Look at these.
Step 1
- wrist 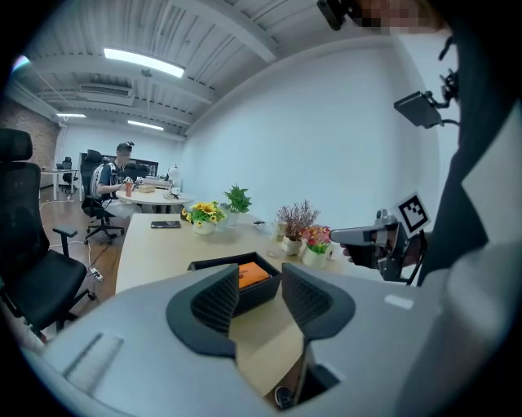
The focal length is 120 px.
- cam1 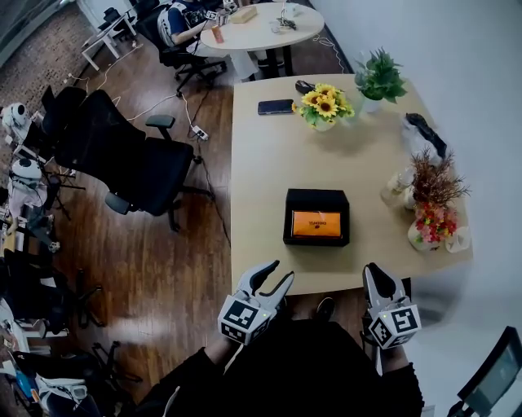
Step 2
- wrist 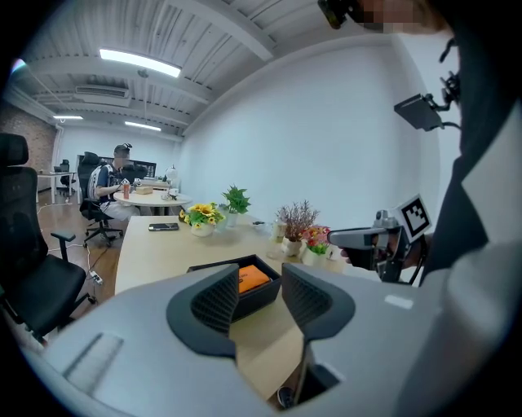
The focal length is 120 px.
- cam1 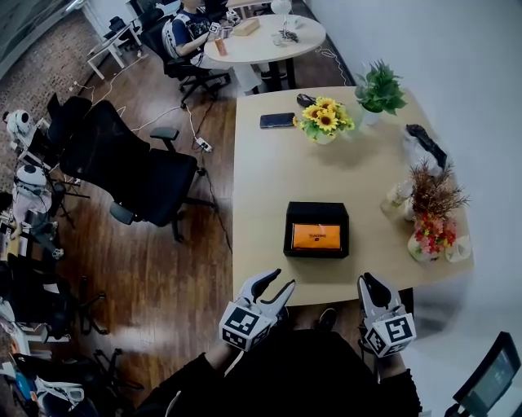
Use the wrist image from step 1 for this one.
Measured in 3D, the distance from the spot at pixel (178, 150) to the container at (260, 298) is 19 feet.
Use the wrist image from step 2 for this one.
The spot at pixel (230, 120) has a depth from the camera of 6 feet.
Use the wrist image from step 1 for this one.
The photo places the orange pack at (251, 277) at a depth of 1 foot.
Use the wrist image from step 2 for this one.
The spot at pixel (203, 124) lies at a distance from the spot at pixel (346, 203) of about 11 feet.
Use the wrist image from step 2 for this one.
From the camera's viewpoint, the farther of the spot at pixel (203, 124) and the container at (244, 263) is the spot at pixel (203, 124).
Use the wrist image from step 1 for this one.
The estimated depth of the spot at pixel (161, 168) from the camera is 13 feet.
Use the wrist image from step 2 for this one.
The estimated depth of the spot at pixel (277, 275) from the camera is 1 foot.
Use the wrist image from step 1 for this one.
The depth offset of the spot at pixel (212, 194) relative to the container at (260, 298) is 6 feet.
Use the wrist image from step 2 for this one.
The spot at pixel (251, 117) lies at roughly 5 feet from the camera.
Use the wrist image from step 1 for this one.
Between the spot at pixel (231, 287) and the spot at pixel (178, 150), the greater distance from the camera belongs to the spot at pixel (178, 150).
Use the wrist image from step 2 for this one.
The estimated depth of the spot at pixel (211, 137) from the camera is 7 feet.
